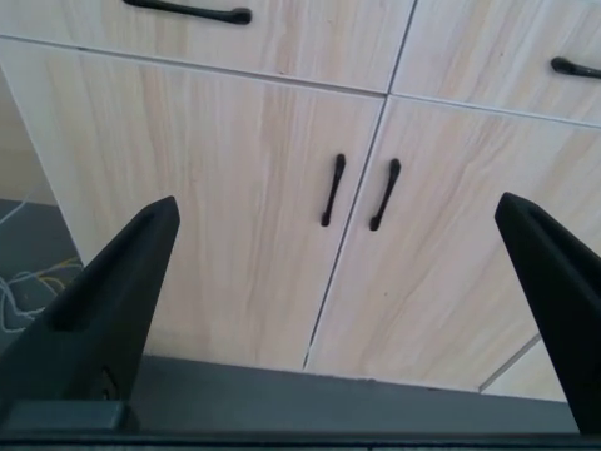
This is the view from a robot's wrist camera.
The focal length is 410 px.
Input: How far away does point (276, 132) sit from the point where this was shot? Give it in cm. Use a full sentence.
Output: The estimated depth of point (276, 132) from the camera is 51.8 centimeters.
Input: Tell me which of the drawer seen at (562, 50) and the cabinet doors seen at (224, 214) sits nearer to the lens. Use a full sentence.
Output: Of the drawer seen at (562, 50) and the cabinet doors seen at (224, 214), the camera is closer to the drawer.
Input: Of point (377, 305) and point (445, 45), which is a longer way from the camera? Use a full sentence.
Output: Of the pair point (377, 305) and point (445, 45), the one farther out is point (377, 305).
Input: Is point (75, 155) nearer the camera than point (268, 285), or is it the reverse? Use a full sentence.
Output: Between point (75, 155) and point (268, 285), the lens is nearest to point (75, 155).
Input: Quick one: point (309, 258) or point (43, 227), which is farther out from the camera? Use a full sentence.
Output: Measured from the camera, the farther of point (43, 227) and point (309, 258) is point (43, 227).
